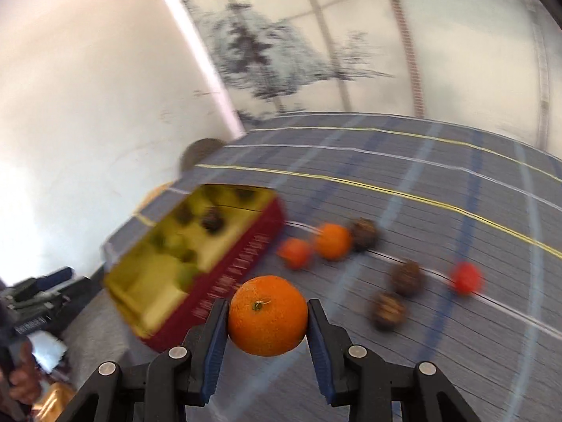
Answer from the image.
### False or true: from the camera, it is false that the orange fruit at <268, 309> is left of the red fruit at <465, 275>?
false

### Loading items starting from the right side of the image, is the orange fruit at <268, 309> loaded before or after the red fruit at <465, 275>?
after

### With +z pointing forward from the camera, does the orange fruit at <268, 309> have the lesser z coordinate compared with the dark brown fruit at <406, 275>?
yes

